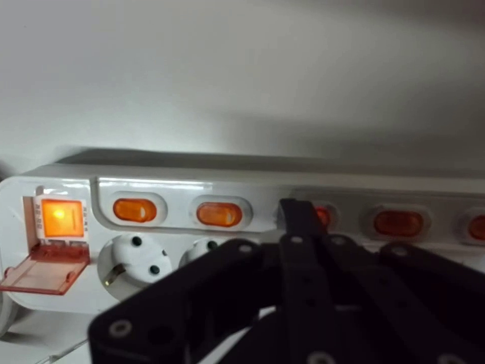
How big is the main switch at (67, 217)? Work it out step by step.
True span ≈ 2.3 cm
Opposite edges: (41, 218), (83, 217)
Apparent span = sqrt((83 - 41)^2 + (218 - 217)^2) = 42 px
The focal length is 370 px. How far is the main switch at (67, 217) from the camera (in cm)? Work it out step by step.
Distance = focal length * true span / apparent span = 370 * 2.3 / 42 = 20.3 cm
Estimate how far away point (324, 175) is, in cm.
19.7
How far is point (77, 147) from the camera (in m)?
0.219
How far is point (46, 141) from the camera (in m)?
0.220
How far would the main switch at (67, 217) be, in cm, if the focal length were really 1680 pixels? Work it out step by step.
Distance = focal length * true span / apparent span = 1680 * 2.3 / 42 = 92.0 cm
